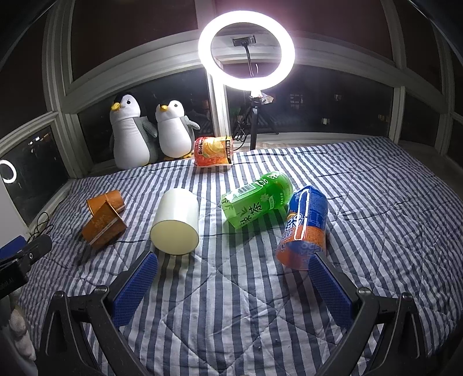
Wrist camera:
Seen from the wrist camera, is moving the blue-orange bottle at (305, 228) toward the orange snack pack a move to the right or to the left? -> left
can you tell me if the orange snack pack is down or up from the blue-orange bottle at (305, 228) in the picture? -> up
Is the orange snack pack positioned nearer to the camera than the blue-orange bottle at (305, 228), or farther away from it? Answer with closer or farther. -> farther
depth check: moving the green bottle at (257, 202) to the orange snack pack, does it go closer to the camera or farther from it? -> farther
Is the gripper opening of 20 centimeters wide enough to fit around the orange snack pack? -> yep
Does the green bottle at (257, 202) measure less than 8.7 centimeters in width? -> yep
